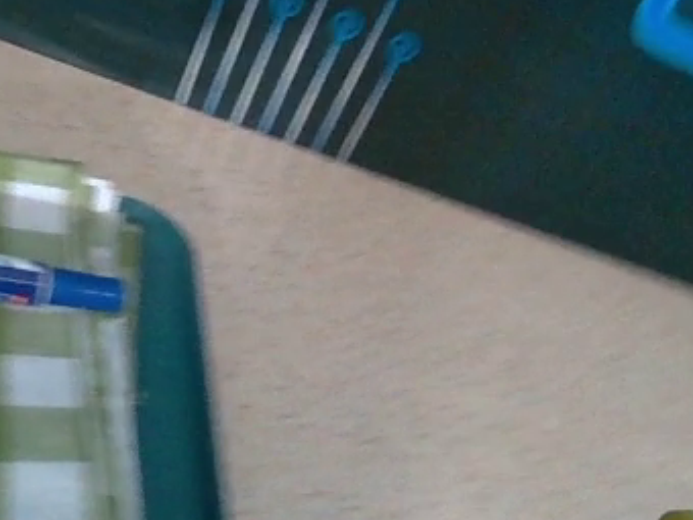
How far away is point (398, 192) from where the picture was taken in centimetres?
52.7

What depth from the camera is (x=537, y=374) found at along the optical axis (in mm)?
454

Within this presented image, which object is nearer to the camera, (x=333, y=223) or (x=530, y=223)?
(x=333, y=223)

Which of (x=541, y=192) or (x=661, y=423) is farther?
(x=541, y=192)

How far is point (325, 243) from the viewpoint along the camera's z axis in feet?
1.480

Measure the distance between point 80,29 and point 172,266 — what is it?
0.592 ft

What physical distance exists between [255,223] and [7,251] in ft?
0.481

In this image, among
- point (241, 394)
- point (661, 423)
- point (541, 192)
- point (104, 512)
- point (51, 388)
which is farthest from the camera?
point (541, 192)

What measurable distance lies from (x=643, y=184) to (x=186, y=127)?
0.300m

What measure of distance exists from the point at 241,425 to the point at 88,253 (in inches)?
4.07

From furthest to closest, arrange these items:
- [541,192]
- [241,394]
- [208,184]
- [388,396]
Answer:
[541,192], [208,184], [388,396], [241,394]

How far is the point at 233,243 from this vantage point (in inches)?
16.34

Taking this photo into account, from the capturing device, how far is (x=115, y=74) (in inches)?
18.66

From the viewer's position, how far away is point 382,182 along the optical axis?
1.727ft

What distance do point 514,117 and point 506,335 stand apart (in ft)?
0.460

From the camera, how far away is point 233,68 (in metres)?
0.477

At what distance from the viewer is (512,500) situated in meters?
0.375

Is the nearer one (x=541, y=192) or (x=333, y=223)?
(x=333, y=223)

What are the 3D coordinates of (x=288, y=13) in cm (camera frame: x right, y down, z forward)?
(-3.4, -14.3, 45.9)

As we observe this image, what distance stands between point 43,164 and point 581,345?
32.6cm

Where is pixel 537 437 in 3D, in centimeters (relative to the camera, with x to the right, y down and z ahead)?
(9.4, 8.9, 41.5)

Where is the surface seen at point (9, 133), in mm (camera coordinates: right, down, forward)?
(-177, -67, 397)

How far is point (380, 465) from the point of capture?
353 mm
